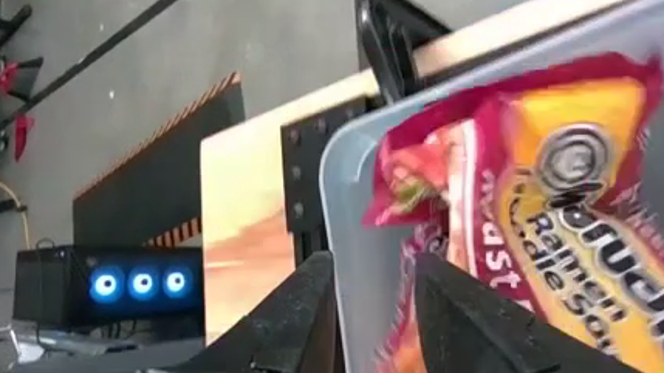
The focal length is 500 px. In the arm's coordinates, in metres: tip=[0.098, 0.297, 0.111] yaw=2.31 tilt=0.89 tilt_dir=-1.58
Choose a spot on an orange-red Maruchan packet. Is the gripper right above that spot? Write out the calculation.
Orange-red Maruchan packet: at (557, 226)
Going straight down, the gripper lands at: (555, 280)
Offset right in the picture ≈ 0.019 m
Offset up in the picture ≈ 0.014 m
Picture right, in the arm's axes = (cos(yaw), sin(yaw)) = (cos(2.31), sin(2.31)) = (-0.674, 0.739)
Picture up, in the arm's axes = (-sin(yaw), cos(yaw)) = (-0.739, -0.674)
Move = offset right × picture right + offset up × picture up = 0.019 × (-0.674, 0.739) + 0.014 × (-0.739, -0.674) = (-0.023, 0.005) m
Goal = tip + move = (0.098, 0.297) + (-0.023, 0.005) = (0.075, 0.302) m
Length of the move = √((-0.023)² + 0.005²) = 0.024 m
Lined up (within 0.02 m)? 0.024 ≥ 0.02, so no
